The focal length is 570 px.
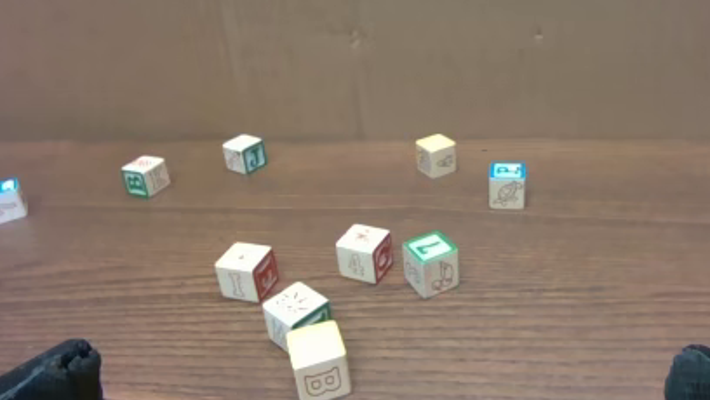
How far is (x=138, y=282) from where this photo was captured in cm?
45.3

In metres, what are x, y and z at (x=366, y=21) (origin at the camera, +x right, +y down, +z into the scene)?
(0.012, -0.187, 0.583)

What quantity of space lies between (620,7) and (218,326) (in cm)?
45.5

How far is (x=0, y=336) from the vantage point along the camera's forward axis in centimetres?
41.4

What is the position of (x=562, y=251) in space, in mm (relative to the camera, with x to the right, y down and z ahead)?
(158, 39, 421)

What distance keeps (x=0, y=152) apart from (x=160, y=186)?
0.30m

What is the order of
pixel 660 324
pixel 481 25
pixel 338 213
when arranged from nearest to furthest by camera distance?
pixel 660 324 → pixel 338 213 → pixel 481 25

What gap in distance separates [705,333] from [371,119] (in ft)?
1.32

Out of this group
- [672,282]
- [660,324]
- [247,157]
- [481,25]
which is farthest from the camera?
[247,157]

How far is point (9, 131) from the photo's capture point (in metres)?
0.80

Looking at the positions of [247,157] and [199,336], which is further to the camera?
[247,157]

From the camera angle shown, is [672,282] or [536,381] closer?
[536,381]

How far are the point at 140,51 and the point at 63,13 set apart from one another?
10.3 centimetres

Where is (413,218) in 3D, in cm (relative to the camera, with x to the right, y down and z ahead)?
(5.1, 1.5, 48.7)

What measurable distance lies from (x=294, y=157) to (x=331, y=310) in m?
0.30

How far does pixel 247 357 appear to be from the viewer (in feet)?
1.20

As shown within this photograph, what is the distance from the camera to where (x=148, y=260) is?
18.86 inches

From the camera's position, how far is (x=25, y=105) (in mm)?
767

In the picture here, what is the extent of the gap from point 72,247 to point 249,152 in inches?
7.21

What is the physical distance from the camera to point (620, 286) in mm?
377

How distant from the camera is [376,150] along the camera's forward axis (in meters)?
0.62

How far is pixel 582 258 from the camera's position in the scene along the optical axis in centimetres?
40.9
